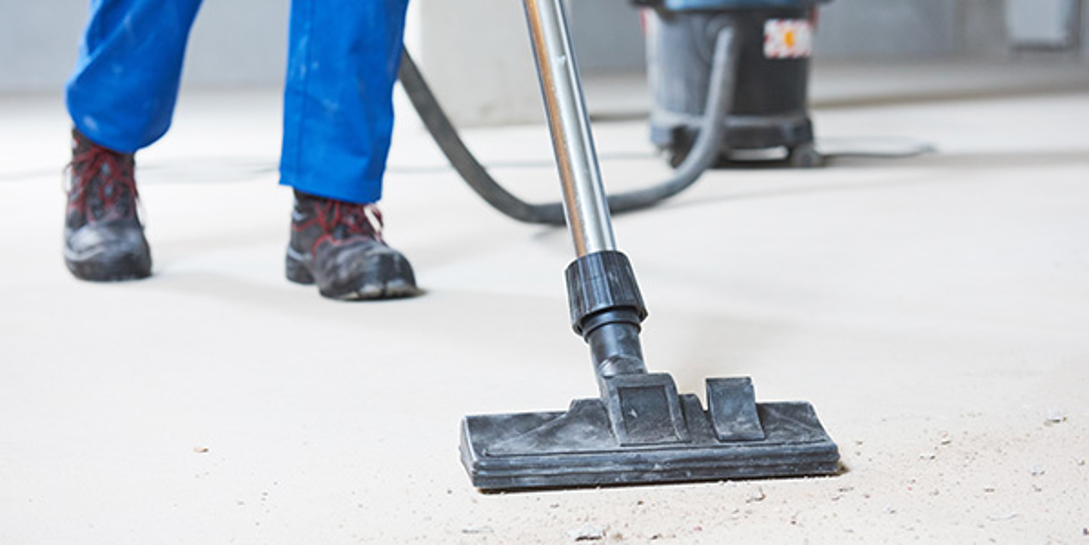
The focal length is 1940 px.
Along the camera's viewing axis, the black work boot at (102, 217) is 2.76 m out.
The span of the black work boot at (102, 217) from edge to edge is 0.10 m.
In camera coordinates, the boot sole at (356, 289) has a depth of 2.54 m.
